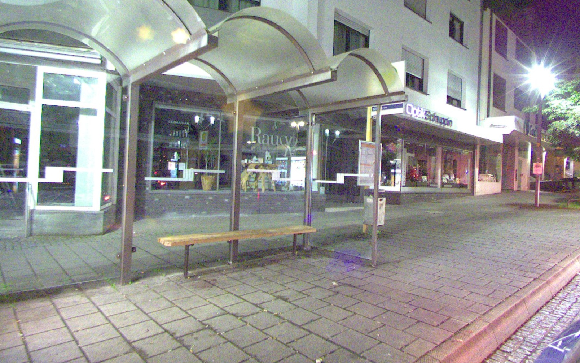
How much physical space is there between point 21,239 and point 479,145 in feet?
64.4

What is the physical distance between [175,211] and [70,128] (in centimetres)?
550

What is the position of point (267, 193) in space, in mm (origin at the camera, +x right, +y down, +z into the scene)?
(-634, 323, 10050)

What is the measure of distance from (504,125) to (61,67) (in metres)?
19.1

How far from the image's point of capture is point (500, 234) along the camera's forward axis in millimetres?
7706

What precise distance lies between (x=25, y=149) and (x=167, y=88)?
10083 millimetres

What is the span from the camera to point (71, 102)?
6439 mm

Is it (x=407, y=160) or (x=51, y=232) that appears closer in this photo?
(x=51, y=232)

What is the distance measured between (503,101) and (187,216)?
1946cm

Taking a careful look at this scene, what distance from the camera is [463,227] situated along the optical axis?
860cm

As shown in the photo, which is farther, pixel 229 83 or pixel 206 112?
pixel 206 112

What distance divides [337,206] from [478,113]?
39.3 ft

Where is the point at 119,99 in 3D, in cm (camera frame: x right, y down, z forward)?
(-385, -179, 784)

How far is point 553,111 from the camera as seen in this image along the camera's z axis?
1629cm

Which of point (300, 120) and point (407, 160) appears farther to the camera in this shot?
point (407, 160)

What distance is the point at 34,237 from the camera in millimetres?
6032

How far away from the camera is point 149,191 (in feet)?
28.2

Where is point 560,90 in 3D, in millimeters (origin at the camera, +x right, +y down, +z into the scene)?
(11578, -3752, 15863)

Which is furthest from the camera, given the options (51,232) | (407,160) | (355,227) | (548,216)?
(407,160)

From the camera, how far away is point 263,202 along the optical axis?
32.8 feet

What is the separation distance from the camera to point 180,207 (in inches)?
352

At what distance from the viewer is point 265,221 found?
8793 mm

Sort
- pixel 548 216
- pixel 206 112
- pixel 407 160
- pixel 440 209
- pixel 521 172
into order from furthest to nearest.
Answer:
1. pixel 521 172
2. pixel 407 160
3. pixel 440 209
4. pixel 548 216
5. pixel 206 112
